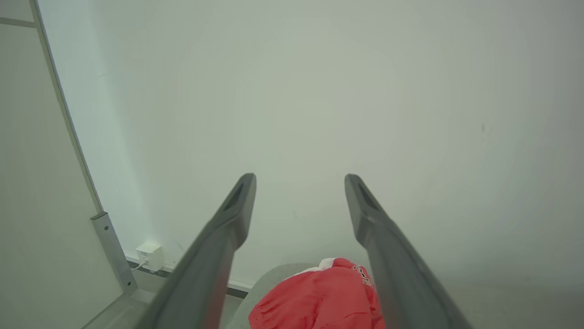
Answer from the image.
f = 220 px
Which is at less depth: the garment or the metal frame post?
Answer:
garment
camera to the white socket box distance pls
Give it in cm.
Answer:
77.1
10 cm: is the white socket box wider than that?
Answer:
no
